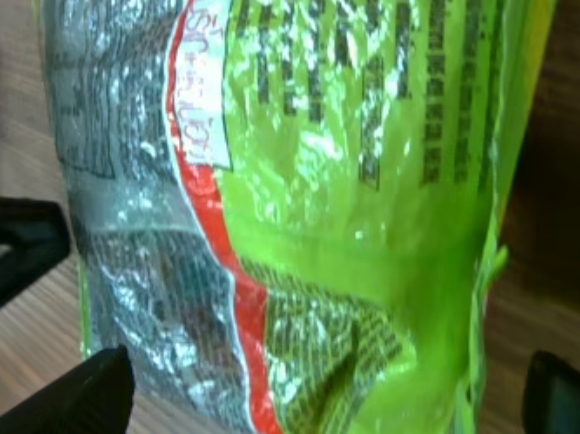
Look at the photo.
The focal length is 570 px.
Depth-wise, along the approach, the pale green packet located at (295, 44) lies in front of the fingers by 0.9 centimeters.
